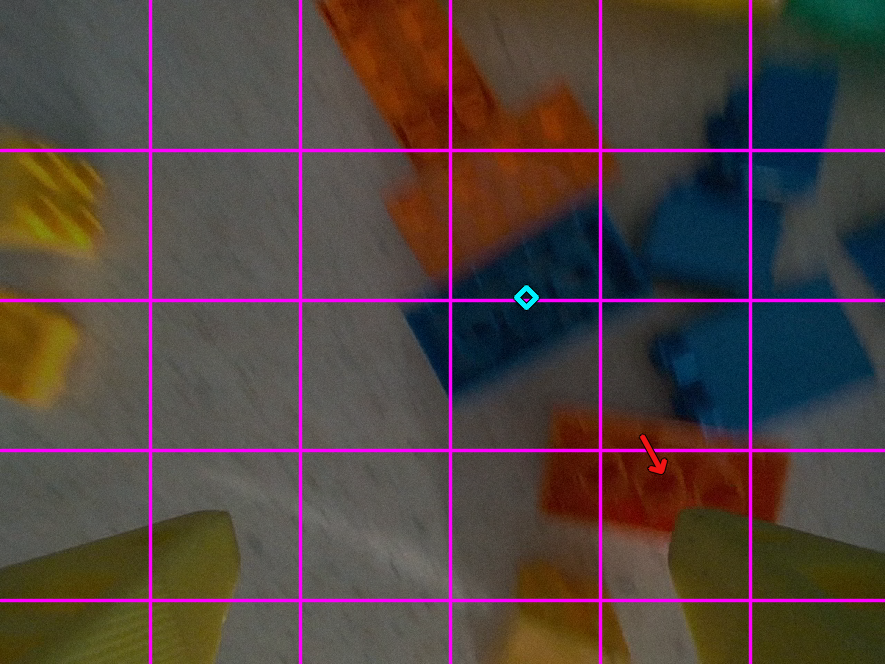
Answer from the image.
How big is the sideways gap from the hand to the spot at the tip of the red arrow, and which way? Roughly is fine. Roughly 0.06 meters to the right for the spot at the tip of the red arrow.
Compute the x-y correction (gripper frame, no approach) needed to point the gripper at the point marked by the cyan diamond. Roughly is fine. 0.02 meters to the right and 0.01 meters up to line up with the point marked by the cyan diamond.
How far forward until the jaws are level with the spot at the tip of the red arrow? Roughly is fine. It's 0.05 meters.
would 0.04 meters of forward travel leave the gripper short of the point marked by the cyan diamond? Yes.
